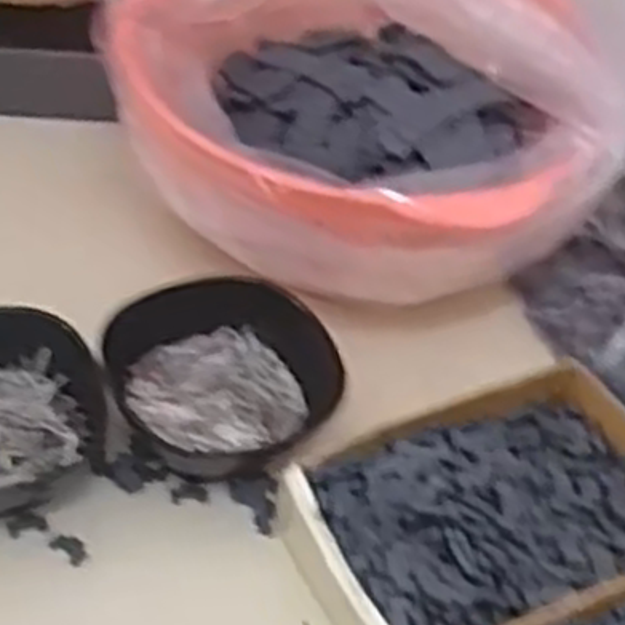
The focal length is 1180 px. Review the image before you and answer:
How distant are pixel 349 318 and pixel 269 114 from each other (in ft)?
0.406

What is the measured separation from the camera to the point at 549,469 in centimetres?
55.6

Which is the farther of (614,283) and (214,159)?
(614,283)

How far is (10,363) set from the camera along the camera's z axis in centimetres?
55.2

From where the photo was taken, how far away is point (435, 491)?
0.527 m

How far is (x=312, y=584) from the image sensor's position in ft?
1.704

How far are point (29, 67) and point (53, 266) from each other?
4.65 inches

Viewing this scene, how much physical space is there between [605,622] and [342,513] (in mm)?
114

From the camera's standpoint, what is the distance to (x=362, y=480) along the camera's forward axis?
0.520 meters

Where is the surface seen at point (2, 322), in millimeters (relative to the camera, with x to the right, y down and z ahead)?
(-148, 5, 552)

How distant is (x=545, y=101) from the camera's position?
0.637m

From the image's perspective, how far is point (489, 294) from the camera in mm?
649

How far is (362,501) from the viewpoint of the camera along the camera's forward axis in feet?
1.678

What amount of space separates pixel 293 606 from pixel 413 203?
0.617 ft

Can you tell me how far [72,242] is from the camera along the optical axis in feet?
2.367

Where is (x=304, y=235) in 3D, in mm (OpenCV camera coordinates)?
(-4, -36, 568)

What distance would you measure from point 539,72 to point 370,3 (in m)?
0.104

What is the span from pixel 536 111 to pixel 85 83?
0.871 ft

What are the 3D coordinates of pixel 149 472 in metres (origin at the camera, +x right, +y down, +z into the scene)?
(-0.077, 0.075, 0.548)
